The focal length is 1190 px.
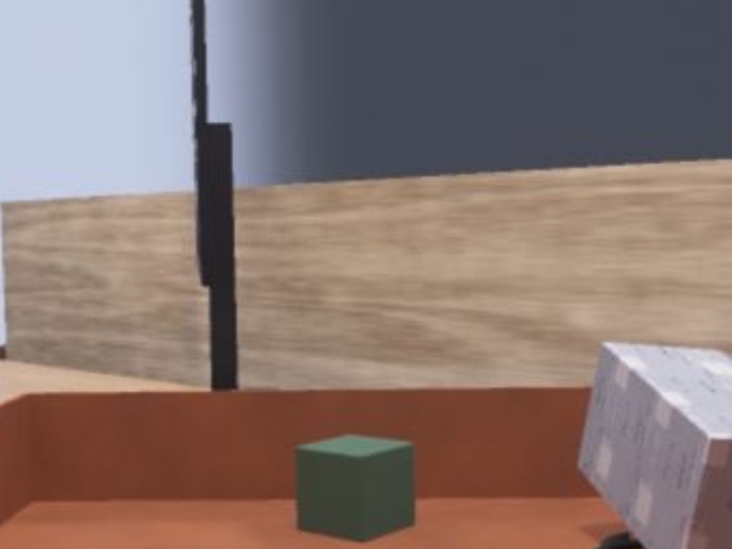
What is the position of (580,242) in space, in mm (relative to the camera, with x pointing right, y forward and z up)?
(210, 1171, 32)

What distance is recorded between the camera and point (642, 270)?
1.123 m

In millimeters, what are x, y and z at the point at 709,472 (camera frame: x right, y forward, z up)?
(155, 535, -89)

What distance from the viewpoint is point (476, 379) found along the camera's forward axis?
50.02 inches

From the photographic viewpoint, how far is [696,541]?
1.783 feet

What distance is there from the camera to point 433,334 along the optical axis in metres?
1.311

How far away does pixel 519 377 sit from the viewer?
1230 mm

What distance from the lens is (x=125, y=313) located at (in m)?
1.734

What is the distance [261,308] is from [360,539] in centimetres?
87.1

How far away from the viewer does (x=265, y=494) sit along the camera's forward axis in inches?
30.39

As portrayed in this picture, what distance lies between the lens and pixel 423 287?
1.320 metres
